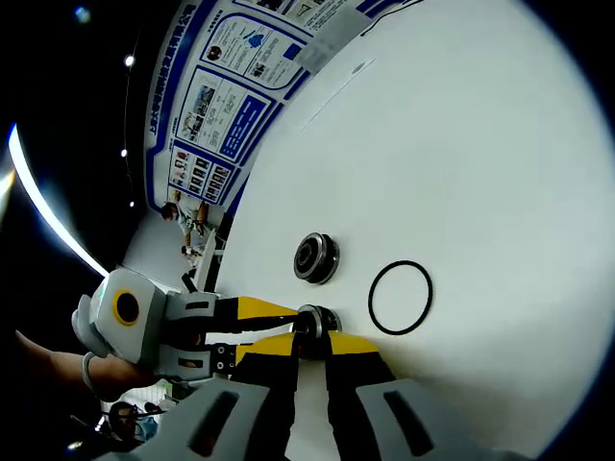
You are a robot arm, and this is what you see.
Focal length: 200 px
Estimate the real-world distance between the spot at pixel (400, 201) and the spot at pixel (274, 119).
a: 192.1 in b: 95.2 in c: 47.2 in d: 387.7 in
b: 95.2 in
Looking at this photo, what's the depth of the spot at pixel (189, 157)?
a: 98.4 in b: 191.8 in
a: 98.4 in
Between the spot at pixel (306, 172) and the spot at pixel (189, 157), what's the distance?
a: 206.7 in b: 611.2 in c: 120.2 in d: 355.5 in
c: 120.2 in
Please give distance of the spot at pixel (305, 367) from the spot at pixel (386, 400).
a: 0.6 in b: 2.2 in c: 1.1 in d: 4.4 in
d: 4.4 in
